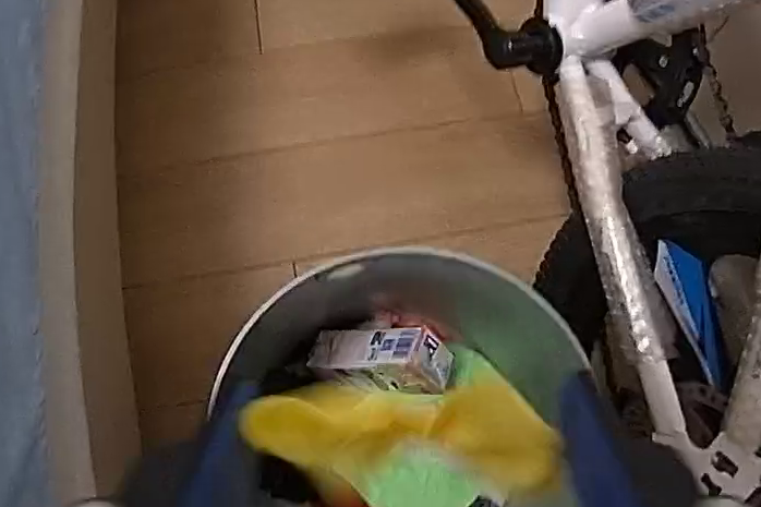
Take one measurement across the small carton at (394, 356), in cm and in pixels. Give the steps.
Actual span ≈ 11.6 cm
Edge pixels: (313, 348), (452, 362)
Span in the image = √((452 − 313)² + (362 − 348)²) = 140 px
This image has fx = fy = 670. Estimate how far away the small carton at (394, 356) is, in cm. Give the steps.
Depth = focal length × actual span / span in the image = 670 × 11.6 / 140 = 55.5 cm
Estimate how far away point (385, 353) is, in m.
0.530
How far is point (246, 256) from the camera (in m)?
0.647
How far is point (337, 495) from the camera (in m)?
0.534
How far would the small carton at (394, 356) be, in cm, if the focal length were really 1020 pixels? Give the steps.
Depth = focal length × actual span / span in the image = 1020 × 11.6 / 140 = 84.5 cm
